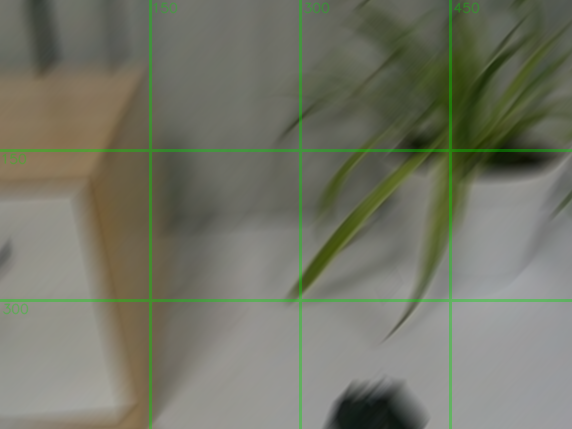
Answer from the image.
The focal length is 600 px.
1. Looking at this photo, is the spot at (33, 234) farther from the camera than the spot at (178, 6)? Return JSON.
{"result": false}
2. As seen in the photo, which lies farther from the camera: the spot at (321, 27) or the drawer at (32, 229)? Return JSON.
{"result": "spot at (321, 27)"}
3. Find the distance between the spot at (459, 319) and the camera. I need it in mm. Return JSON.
{"result_mm": 562}
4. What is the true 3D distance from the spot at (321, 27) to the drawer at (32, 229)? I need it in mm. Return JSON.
{"result_mm": 386}
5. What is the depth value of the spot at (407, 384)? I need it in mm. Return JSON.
{"result_mm": 486}
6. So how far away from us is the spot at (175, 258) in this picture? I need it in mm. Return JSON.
{"result_mm": 669}
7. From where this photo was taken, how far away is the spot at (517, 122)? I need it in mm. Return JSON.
{"result_mm": 611}
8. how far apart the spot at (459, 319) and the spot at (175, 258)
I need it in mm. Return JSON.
{"result_mm": 312}
